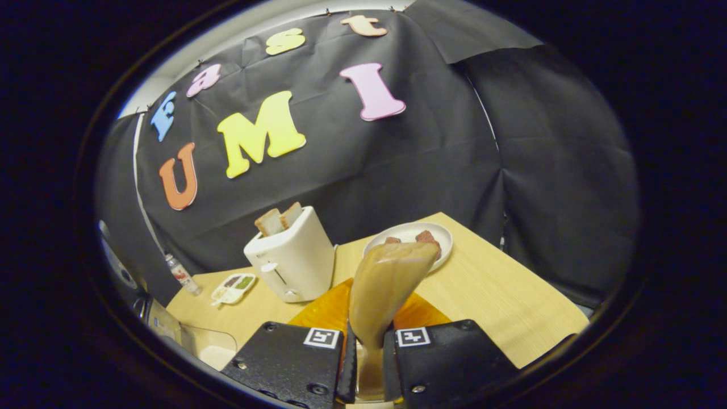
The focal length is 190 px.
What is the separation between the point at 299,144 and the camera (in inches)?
23.46

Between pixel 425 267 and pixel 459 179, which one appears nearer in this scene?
pixel 425 267

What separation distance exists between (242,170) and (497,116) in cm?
105.2

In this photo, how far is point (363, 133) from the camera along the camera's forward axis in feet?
1.937

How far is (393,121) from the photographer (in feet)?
1.914

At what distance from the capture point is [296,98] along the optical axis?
55.3cm

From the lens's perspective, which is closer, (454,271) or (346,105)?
(454,271)

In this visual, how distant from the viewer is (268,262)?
281 mm

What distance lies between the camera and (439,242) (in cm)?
39.9

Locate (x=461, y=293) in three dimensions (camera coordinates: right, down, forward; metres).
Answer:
(0.152, 0.156, 0.240)

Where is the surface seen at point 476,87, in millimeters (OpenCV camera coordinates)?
(474, -592, 524)

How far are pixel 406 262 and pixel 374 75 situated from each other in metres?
0.751

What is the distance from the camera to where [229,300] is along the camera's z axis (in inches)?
13.52

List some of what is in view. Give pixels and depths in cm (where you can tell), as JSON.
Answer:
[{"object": "divided grain dish", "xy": [230, 287], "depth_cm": 41.1}, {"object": "wooden spoon", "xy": [389, 281], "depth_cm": 6.6}, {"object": "small bottle", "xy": [180, 275]}, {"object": "white toaster", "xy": [293, 258], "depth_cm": 29.1}, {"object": "clear rice container", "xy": [211, 346]}]

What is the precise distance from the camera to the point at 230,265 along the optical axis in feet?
2.115

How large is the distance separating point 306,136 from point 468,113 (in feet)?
2.109

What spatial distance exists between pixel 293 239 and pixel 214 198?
0.596 meters

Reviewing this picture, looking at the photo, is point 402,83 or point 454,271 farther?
point 402,83
